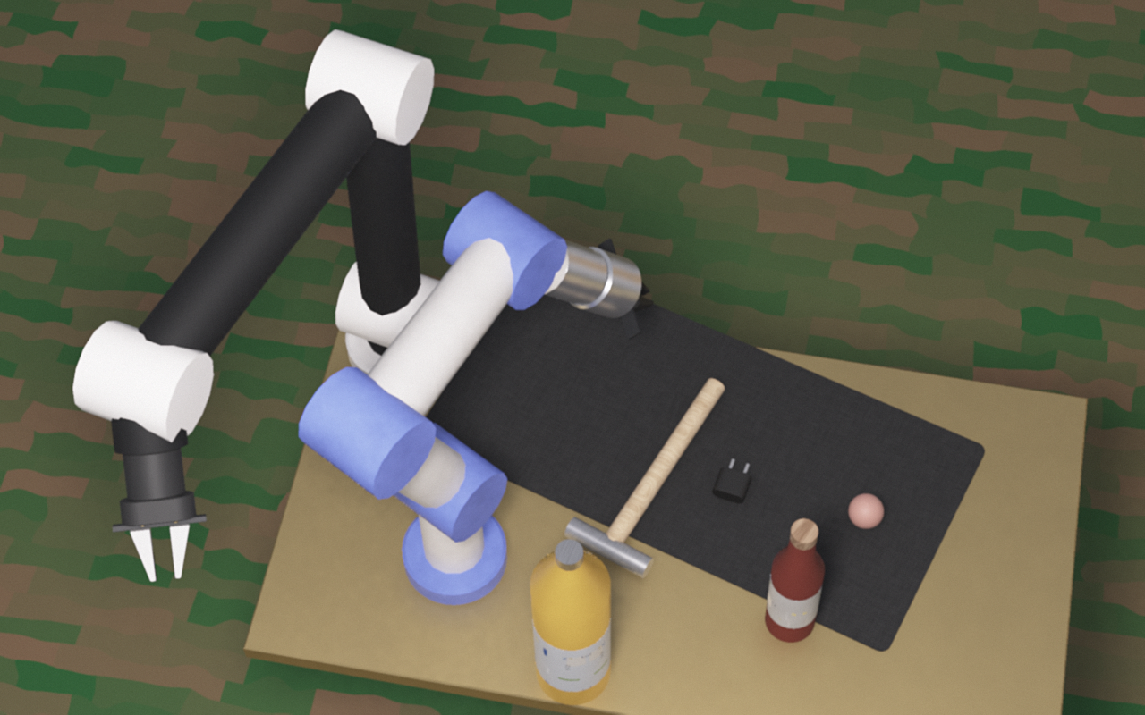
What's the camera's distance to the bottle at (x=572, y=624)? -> 236 centimeters from the camera.
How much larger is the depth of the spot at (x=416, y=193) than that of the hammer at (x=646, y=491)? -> Estimated 124 centimeters.
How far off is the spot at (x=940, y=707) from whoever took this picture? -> I'd say 255 centimeters.
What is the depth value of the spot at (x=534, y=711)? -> Maybe 339 centimeters.
